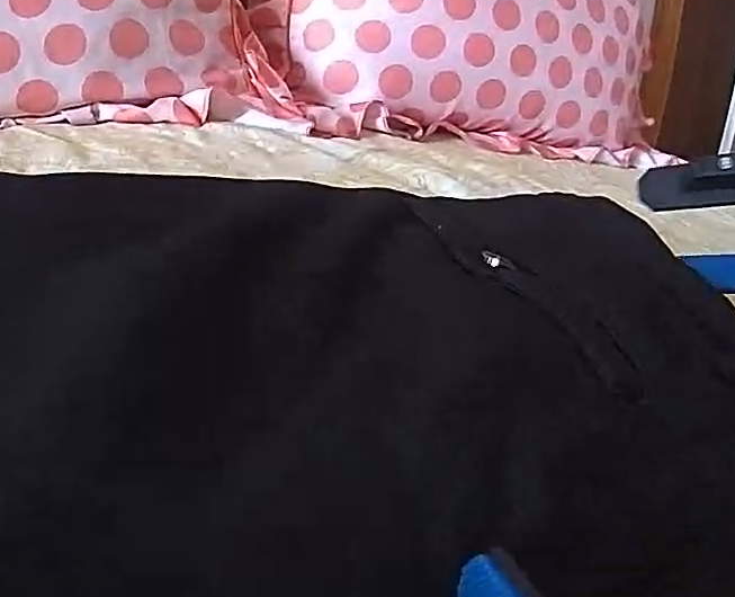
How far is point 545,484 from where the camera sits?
167 mm

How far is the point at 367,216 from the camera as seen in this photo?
256mm

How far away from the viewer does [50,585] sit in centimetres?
10.7

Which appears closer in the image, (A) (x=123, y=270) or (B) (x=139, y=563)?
(B) (x=139, y=563)

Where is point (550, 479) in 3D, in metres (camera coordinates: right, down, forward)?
(0.048, 0.044, 0.169)

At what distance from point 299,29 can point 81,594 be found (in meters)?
0.51

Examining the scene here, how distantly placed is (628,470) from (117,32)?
0.41 meters

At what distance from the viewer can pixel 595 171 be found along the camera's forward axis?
0.59 m

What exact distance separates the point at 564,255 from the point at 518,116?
36.4cm

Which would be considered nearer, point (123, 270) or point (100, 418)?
point (100, 418)

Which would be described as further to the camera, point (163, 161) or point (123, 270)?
point (163, 161)

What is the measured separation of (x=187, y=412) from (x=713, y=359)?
19.0 cm

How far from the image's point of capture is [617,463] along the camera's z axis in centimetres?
18.1

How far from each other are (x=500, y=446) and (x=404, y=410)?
0.03 meters

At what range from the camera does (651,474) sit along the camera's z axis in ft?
0.59

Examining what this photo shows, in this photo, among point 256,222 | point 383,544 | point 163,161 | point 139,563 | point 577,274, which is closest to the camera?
point 139,563

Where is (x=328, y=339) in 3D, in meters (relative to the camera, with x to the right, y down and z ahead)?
(-0.011, 0.011, 0.190)

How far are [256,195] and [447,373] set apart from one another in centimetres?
10.2

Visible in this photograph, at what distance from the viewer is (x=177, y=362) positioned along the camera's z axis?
163 mm

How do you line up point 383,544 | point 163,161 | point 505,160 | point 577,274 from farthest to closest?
1. point 505,160
2. point 163,161
3. point 577,274
4. point 383,544

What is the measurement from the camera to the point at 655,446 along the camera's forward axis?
19.1 cm

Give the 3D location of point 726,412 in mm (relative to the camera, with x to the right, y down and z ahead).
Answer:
(126, 34, 213)

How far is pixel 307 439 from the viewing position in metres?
0.16
